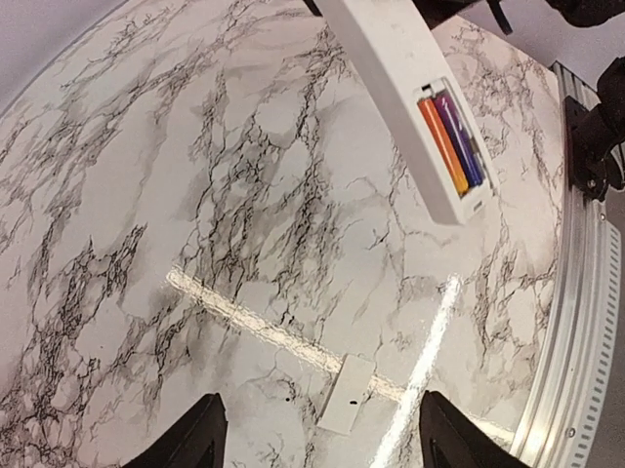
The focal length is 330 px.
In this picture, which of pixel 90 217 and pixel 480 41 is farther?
pixel 480 41

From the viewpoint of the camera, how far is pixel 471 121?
130mm

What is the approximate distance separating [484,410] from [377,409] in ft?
0.330

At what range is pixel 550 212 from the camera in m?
0.319

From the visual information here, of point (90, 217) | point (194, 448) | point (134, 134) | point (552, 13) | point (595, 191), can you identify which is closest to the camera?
point (194, 448)

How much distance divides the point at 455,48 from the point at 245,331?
0.469m

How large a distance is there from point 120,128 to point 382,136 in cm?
27.5

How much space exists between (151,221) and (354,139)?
0.205 metres

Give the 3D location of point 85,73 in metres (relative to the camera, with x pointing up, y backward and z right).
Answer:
(0.217, -0.316, -0.302)

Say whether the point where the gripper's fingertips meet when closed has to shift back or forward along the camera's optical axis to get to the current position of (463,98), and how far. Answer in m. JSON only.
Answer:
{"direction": "forward", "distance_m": 0.035}

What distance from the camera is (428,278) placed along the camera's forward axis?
27.3 centimetres

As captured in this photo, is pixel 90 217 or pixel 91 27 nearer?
pixel 90 217

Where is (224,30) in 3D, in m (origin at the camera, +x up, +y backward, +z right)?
(0.274, -0.358, -0.123)

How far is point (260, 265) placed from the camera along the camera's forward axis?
260 mm

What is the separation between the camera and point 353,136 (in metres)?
0.315

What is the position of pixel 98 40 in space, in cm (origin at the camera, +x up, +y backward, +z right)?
(28.9, -34.0, -31.7)

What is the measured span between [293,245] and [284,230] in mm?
15

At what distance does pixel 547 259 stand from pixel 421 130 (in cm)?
27.7

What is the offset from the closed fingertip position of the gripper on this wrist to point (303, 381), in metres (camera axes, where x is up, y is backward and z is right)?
(-0.053, -0.140, -0.013)

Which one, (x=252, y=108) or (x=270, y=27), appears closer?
(x=252, y=108)

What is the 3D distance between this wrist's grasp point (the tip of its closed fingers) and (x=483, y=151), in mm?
127

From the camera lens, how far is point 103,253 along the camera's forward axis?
246mm

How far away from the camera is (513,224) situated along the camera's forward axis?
1.000 ft

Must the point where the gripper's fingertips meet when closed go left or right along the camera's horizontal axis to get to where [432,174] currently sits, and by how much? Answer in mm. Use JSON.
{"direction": "right", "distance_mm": 46}

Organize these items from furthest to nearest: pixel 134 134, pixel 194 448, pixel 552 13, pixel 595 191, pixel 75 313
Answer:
1. pixel 552 13
2. pixel 595 191
3. pixel 134 134
4. pixel 75 313
5. pixel 194 448

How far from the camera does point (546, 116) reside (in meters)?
0.383

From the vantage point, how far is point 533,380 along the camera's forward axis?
0.818 feet
